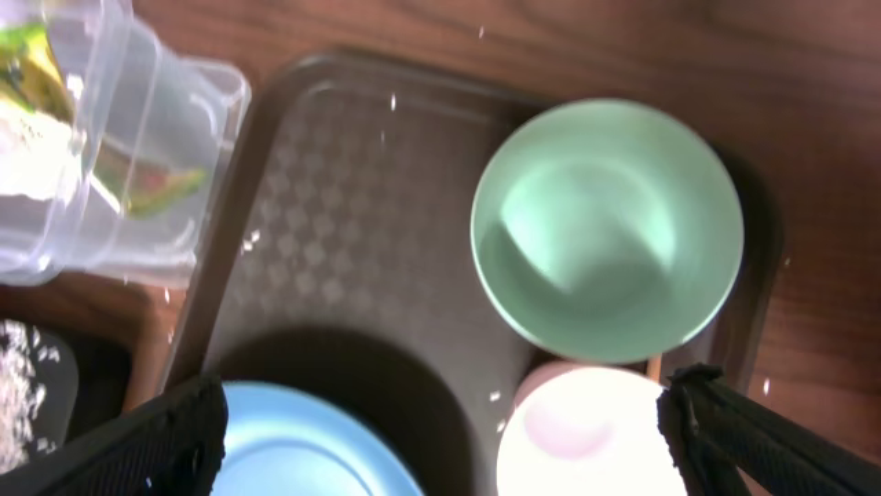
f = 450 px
1. If x were measured rightward from the left edge, which of the mint green bowl seen at (x=607, y=221) and the image centre would have the higher x, the object or the centre?
the object
2. Which half of the frame is the worse place to drop a tool that must not touch the mint green bowl seen at (x=607, y=221), left or right?
right
